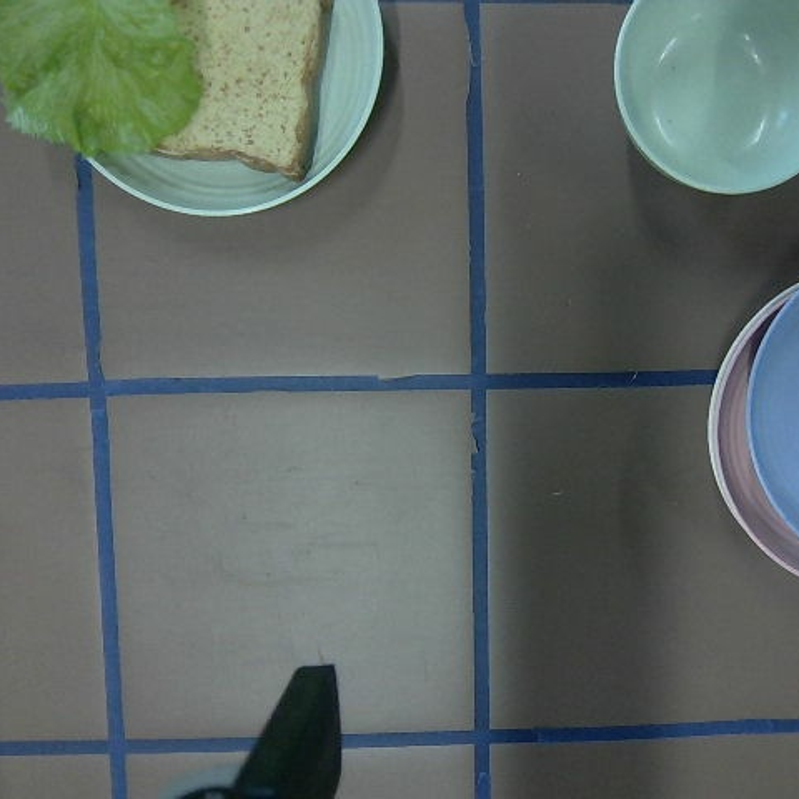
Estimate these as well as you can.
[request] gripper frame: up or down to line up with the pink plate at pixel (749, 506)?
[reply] down
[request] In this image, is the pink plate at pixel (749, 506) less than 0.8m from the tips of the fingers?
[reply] yes
